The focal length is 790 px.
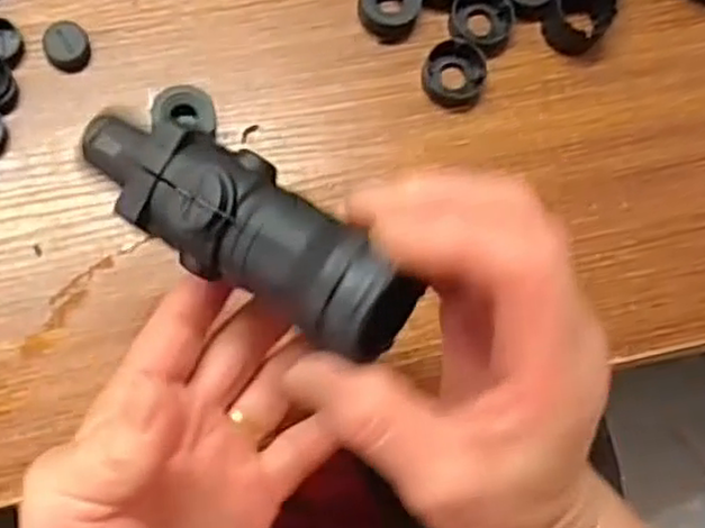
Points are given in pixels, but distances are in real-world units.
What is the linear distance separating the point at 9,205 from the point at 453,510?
0.818ft

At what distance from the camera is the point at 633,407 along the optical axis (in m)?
0.77

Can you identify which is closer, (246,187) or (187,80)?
(246,187)

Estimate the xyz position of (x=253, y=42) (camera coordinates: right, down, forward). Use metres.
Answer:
(-0.050, -0.108, 0.404)

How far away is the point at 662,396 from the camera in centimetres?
77.7

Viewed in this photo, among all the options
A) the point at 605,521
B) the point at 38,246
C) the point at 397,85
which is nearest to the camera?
the point at 605,521

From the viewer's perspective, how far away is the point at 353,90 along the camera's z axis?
40.4 centimetres

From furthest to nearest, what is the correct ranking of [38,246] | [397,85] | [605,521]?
[397,85]
[38,246]
[605,521]

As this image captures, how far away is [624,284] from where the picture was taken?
1.327 ft

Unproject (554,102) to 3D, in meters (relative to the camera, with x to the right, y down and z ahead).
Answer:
(0.100, -0.079, 0.422)

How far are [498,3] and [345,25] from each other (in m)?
0.08

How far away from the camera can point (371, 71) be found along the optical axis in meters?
0.41

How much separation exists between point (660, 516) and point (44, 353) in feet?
1.66

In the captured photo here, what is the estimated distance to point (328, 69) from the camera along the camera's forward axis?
0.41m

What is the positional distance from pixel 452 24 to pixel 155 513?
0.947ft

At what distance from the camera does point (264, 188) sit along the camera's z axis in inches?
9.73

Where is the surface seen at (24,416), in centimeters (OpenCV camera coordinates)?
(-14.9, 6.9, 34.1)

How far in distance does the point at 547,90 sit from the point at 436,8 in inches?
2.73

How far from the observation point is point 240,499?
0.922 feet

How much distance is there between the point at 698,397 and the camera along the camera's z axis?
770 mm

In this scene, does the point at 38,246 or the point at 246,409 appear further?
the point at 38,246

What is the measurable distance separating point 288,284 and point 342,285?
0.064ft
